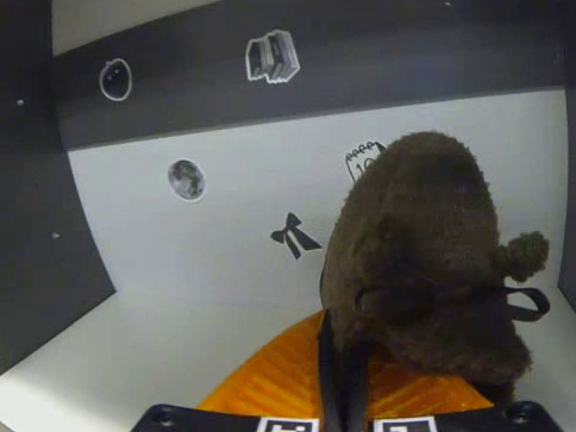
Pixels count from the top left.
**Question:** how far away is the spot at (60, 137) from the camera in this shot
Answer in centimetres. Roughly is fine. Answer in a sentence.
**Answer:** From the viewpoint of this photo, the spot at (60, 137) is 38 centimetres away.

**Question:** Range to the spot at (481, 138) (centimetres)? Roughly is fine. Answer in a sentence.
**Answer:** In camera coordinates, the spot at (481, 138) has a depth of 26 centimetres.

**Question:** Find the depth of the spot at (262, 89). Answer in centimetres. Roughly is fine. Answer in a sentence.
**Answer:** The estimated depth of the spot at (262, 89) from the camera is 30 centimetres.

**Question:** distance camera the spot at (563, 30)
Answer in centimetres. Roughly is fine. Answer in a sentence.
**Answer:** The z-distance from the camera to the spot at (563, 30) is 20 centimetres.

**Question:** What's the depth of the spot at (304, 292) in this frame (centimetres)? Roughly is fine. Answer in a sentence.
**Answer:** The distance from the camera to the spot at (304, 292) is 37 centimetres.

